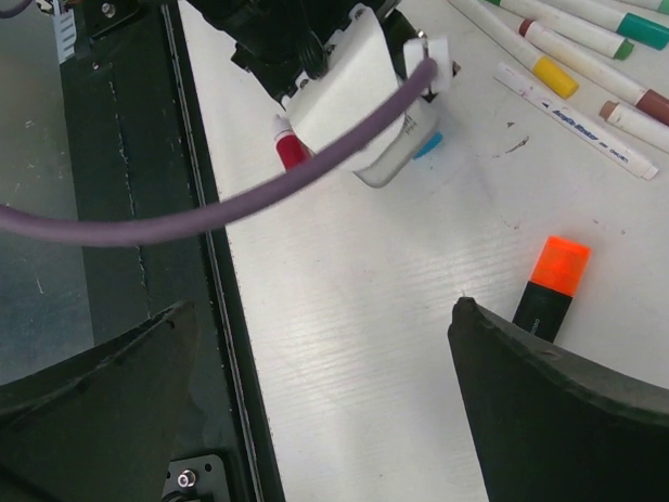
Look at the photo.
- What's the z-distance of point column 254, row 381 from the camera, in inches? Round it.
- It's about 14 in away.
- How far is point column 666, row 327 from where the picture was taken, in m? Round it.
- 0.28 m, roughly.
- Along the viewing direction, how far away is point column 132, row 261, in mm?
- Depth: 417 mm.
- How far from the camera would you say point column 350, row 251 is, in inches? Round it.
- Maybe 14 in.
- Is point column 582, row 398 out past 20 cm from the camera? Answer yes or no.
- No.
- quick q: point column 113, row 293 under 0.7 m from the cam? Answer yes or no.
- Yes.
